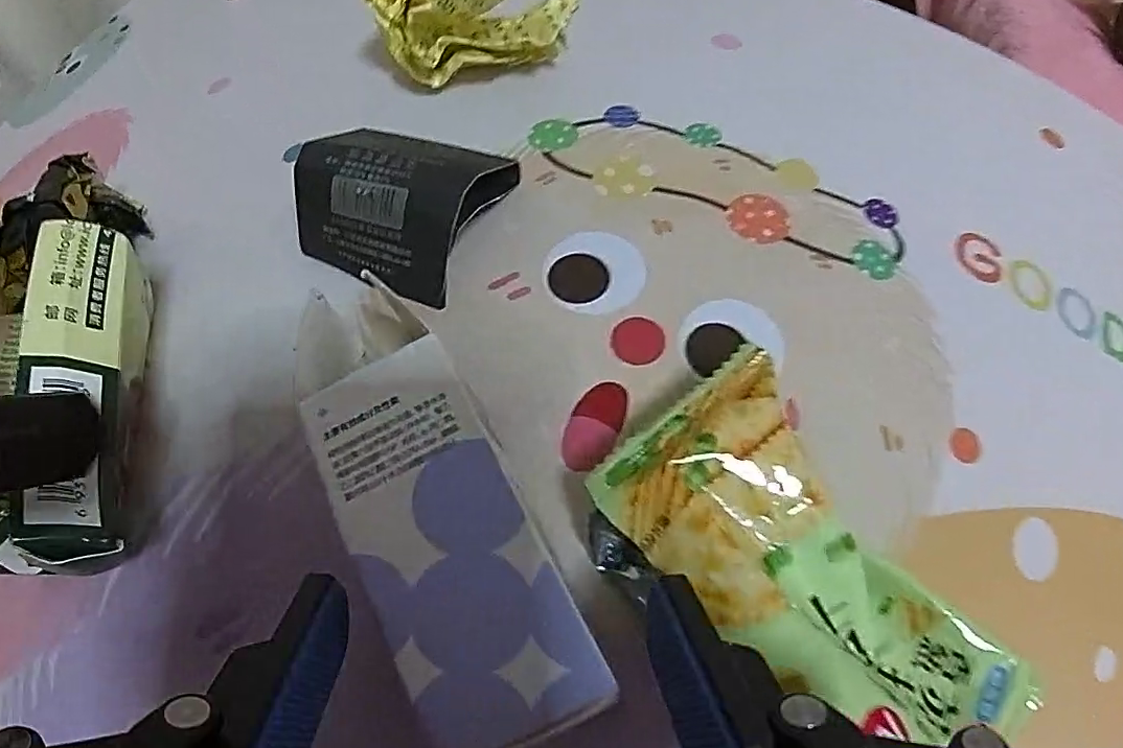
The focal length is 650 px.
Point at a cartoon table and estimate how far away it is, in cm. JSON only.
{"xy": [1037, 280], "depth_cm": 16.0}
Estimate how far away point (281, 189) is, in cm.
22.1
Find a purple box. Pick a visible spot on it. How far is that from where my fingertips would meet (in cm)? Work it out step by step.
Where the fingertips would meet: at (506, 588), depth ≈ 12.9 cm
Purple box: at (464, 573), depth ≈ 11.6 cm
Ahead = object depth - fingertip depth = 11.6 - 12.9 = -1.3 cm
Right of the fingertips ≈ -0.8 cm
Down from the fingertips ≈ -0.7 cm
Straight-line distance = sqrt(ahead^2 + right^2 + down^2) = sqrt((-1.3)^2 + (-0.8)^2 + (-0.7)^2) = 1.7 cm
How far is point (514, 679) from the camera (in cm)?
10.6
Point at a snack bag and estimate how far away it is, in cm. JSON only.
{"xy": [786, 551], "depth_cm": 12.3}
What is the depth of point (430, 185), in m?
0.170
